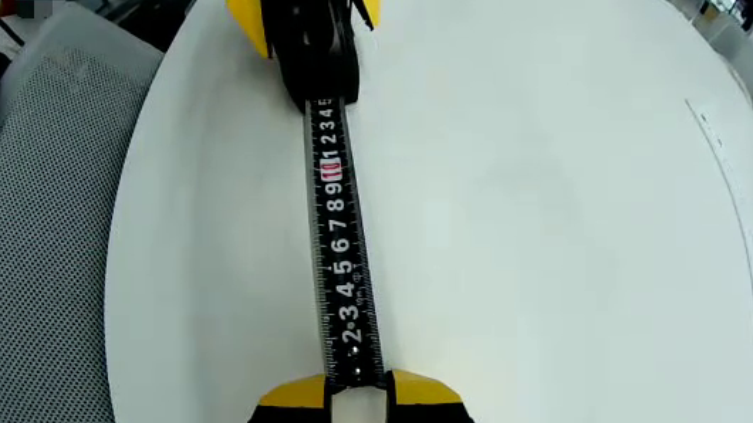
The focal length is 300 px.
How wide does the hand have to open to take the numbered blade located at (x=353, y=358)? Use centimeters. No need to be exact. 2 cm
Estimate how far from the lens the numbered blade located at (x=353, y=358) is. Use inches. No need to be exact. 4 in
